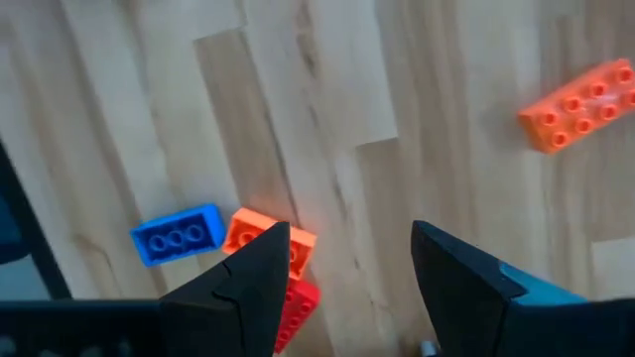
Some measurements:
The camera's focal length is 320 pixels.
If this photo were rotated 90 degrees counterclockwise, would the blue block at column 177, row 236 end up above or below the orange block at column 593, row 99?

below

Sweeping your eyes left to right across the picture, which one do you see second, the red block at column 303, row 292 or the orange block at column 593, row 99?

the orange block

A tool is carried from the blue block at column 177, row 236 straight over to the red block at column 303, row 292. Does it head right or left in the picture?

right

